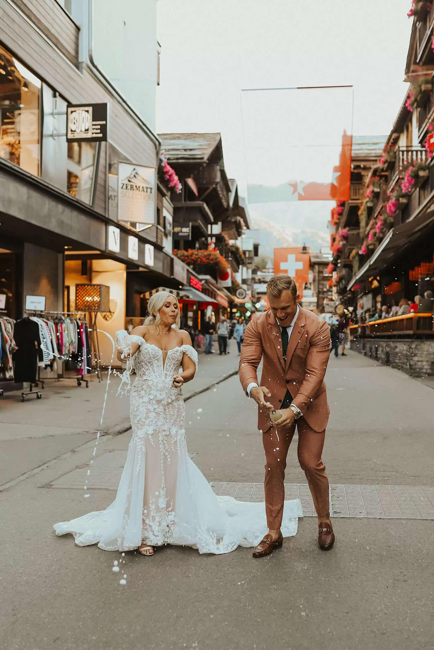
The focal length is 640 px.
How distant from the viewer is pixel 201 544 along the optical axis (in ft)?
14.4

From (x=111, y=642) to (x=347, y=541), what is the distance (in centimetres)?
206

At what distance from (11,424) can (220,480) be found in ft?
15.2

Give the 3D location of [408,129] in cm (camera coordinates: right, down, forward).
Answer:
(947, -965, 3164)

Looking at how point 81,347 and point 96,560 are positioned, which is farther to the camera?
point 81,347

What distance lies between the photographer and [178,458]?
4746 mm

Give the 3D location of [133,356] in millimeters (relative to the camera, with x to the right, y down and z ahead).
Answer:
(-623, 234, 4797)

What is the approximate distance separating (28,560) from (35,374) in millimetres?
8768

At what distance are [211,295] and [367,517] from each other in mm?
45250

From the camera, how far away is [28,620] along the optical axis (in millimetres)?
3295

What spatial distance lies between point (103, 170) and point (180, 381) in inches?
615

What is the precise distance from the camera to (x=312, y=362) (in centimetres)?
434

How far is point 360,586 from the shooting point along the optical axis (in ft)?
12.1

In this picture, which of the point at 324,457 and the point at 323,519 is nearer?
the point at 323,519

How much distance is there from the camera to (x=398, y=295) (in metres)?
32.3

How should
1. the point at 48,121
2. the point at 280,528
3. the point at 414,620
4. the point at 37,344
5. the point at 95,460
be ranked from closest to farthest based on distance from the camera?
the point at 414,620 < the point at 280,528 < the point at 95,460 < the point at 37,344 < the point at 48,121

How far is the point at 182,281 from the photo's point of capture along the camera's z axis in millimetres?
29453

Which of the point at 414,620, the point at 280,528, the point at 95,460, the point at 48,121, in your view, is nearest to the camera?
the point at 414,620

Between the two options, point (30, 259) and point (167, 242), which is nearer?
point (30, 259)

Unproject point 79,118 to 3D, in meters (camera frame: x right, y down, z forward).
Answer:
(-3.39, -5.09, 15.75)

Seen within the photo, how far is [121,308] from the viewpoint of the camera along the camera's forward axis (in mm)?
22016

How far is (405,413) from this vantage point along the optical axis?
11.2m

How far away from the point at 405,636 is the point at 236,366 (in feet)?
67.4
